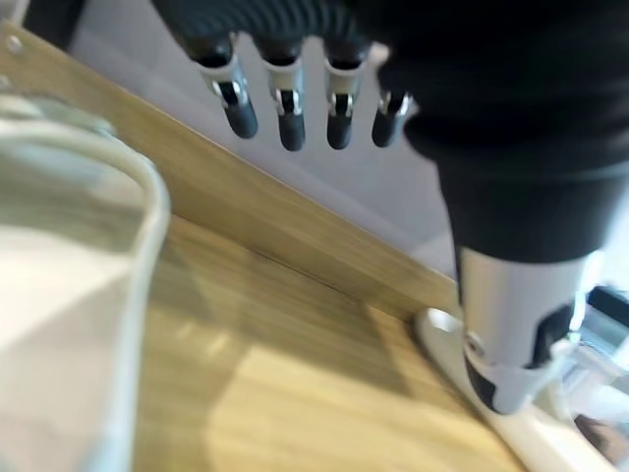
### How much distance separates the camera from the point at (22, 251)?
The point at (22, 251) sits about 0.161 m away.

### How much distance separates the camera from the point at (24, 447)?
The point at (24, 447) sits about 0.105 m away.

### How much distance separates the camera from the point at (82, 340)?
The point at (82, 340) sits about 0.144 m away.

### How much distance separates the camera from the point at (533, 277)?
The point at (533, 277) sits about 0.072 m away.

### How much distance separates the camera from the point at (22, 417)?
The point at (22, 417) sits about 0.112 m away.

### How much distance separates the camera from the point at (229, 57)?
The point at (229, 57) sits about 0.113 m away.

